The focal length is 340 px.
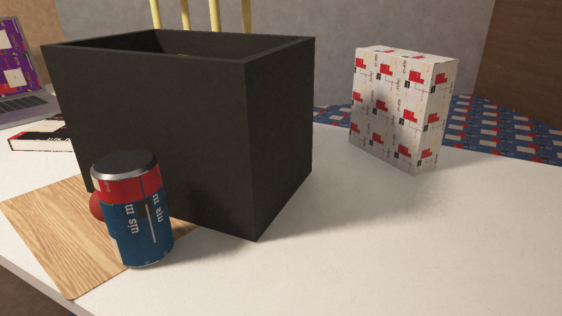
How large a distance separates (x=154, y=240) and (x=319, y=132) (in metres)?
0.451

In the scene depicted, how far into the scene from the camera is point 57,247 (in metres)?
0.429

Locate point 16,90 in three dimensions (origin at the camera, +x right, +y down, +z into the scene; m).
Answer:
(-0.741, -0.190, 0.977)

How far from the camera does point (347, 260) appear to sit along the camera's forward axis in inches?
15.68

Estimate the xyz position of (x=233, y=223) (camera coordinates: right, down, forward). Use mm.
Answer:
(-60, 83, 431)

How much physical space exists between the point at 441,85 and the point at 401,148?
11.9 cm

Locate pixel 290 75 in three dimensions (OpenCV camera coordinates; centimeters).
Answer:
(1.2, -10.5, 43.3)

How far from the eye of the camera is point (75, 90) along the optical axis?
0.452m

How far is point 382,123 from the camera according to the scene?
1.966 ft

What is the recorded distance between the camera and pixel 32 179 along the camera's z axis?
1.917 feet

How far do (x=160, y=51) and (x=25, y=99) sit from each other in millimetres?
605

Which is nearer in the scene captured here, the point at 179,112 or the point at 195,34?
the point at 179,112

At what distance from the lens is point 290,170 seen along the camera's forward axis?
495mm

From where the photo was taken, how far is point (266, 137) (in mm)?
402

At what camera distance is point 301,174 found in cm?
54.4

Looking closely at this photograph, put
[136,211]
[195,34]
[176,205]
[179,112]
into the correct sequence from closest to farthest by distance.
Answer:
[136,211]
[179,112]
[176,205]
[195,34]

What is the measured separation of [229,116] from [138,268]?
8.05 inches

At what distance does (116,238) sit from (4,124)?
63.4 cm

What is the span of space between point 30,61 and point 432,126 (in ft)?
3.545

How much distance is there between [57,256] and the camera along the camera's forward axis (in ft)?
1.362

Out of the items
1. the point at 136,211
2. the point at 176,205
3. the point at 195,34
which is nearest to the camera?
the point at 136,211

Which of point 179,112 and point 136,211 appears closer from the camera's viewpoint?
point 136,211
